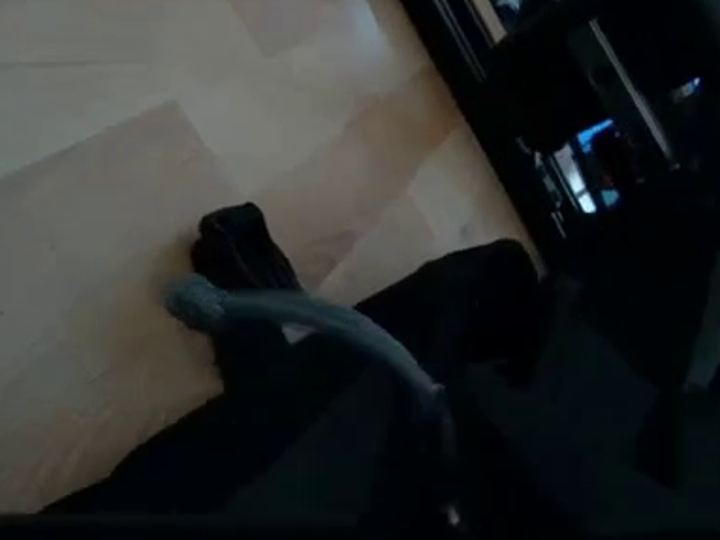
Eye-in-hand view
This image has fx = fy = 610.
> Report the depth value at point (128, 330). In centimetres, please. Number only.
17.2
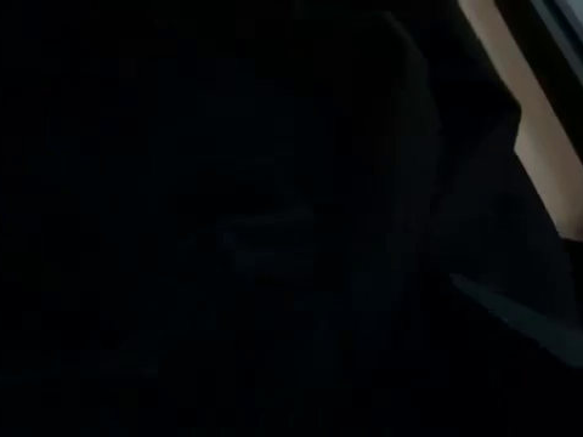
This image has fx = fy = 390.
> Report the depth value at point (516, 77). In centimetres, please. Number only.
19.2
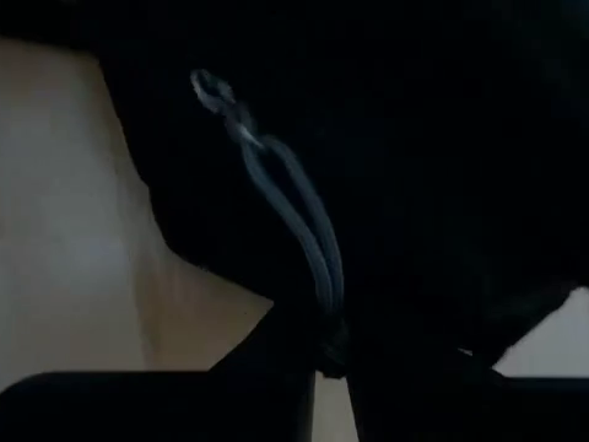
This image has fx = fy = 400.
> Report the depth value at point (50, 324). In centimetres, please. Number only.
14.7
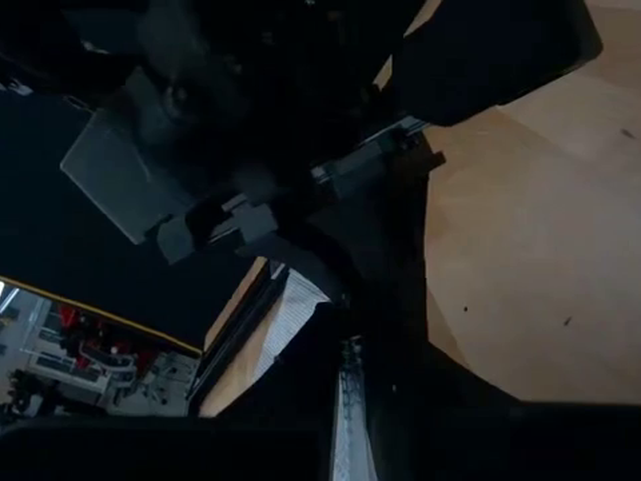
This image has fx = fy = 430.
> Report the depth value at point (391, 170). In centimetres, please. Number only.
15.1
